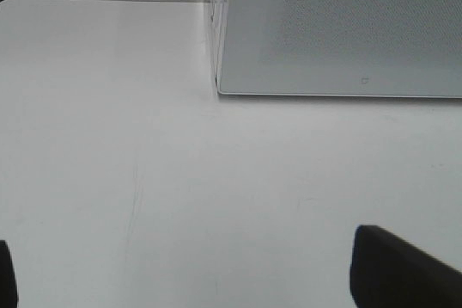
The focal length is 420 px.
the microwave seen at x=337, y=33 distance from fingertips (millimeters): 424
